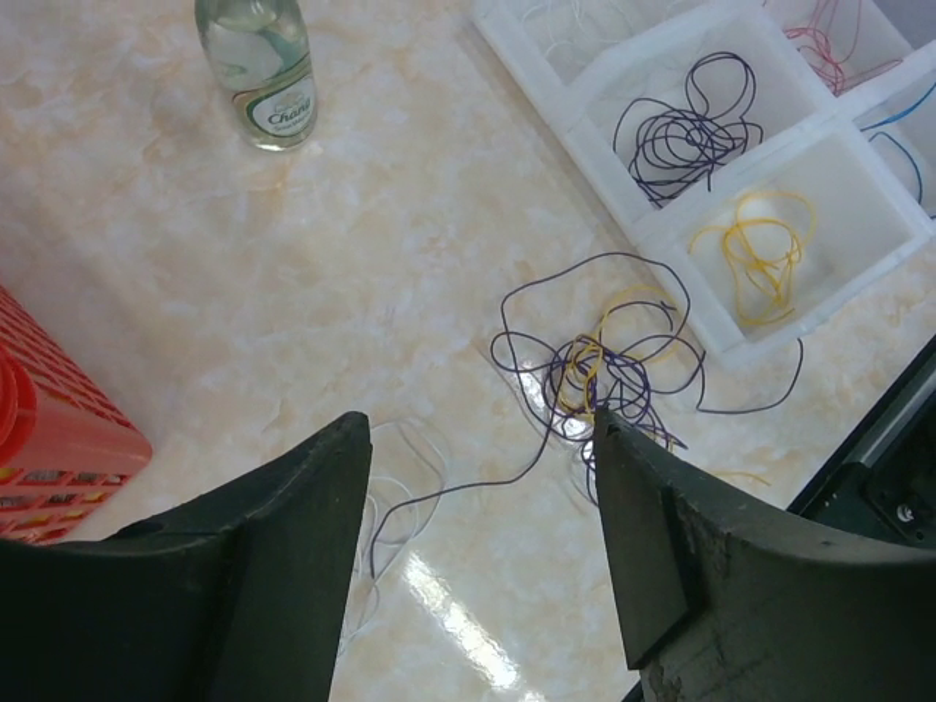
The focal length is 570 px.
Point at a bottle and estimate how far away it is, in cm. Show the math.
Location: (255, 40)
Edge pixels: (216, 78), (310, 65)
Span in pixels = √((310 − 216)² + (78 − 65)²) = 95 px
True span ≈ 6.0 cm
Depth = focal length × true span ÷ span in pixels = 570 × 6.0 ÷ 95 = 36.0 cm
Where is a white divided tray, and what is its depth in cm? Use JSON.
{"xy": [563, 51], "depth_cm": 50.8}
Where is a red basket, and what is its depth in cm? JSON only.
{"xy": [69, 446], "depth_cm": 24.1}
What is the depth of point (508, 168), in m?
0.476
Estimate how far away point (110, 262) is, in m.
0.407
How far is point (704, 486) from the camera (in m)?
0.093
